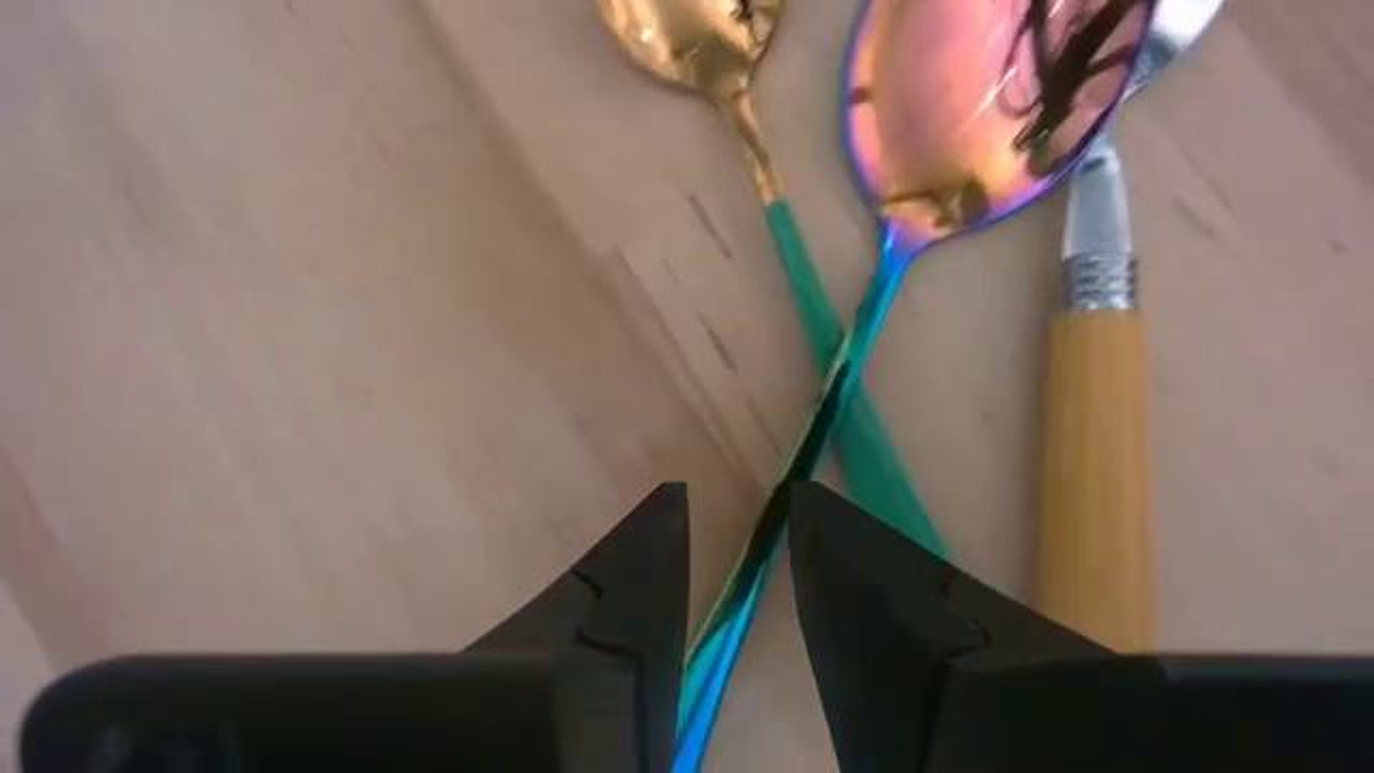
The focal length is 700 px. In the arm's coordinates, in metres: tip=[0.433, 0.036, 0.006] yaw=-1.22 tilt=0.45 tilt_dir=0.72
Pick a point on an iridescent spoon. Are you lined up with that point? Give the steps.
Iridescent spoon: pixel (969, 108)
Spot straight below the gripper: (752, 500)
Offset right in the picture ~ 0.036 m
Offset up in the picture ~ 0.064 m
Picture right, in the arm's axes = (cos(yaw), sin(yaw)) = (cos(-1.22), sin(-1.22)) = (0.344, -0.939)
Picture up, in the arm's axes = (-sin(yaw), cos(yaw)) = (0.939, 0.344)
Move = offset right * picture right + offset up * picture up = 0.036 * (0.344, -0.939) + 0.064 * (0.939, 0.344) = (0.072, -0.012) m
Target = tip + move = (0.433, 0.036) + (0.072, -0.012) = (0.505, 0.024) m
Length of the move = sqrt(0.072**2 + (-0.012)**2) = 0.073 m
Lined up (within 0.02 m)? 0.073 >= 0.02, so no
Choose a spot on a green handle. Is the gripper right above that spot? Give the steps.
Green handle: pixel (808, 284)
Spot straight below the gripper: (752, 500)
Offset right in the picture ~ 0.010 m
Offset up in the picture ~ 0.038 m
Picture right, in the arm's axes = (cos(yaw), sin(yaw)) = (cos(-1.22), sin(-1.22)) = (0.344, -0.939)
Picture up, in the arm's axes = (-sin(yaw), cos(yaw)) = (0.939, 0.344)
Move = offset right * picture right + offset up * picture up = 0.010 * (0.344, -0.939) + 0.038 * (0.939, 0.344) = (0.039, 0.004) m
Target = tip + move = (0.433, 0.036) + (0.039, 0.004) = (0.472, 0.040) m
Length of the move = sqrt(0.039**2 + 0.004**2) = 0.039 m
Lined up (within 0.02 m)? 0.039 >= 0.02, so no
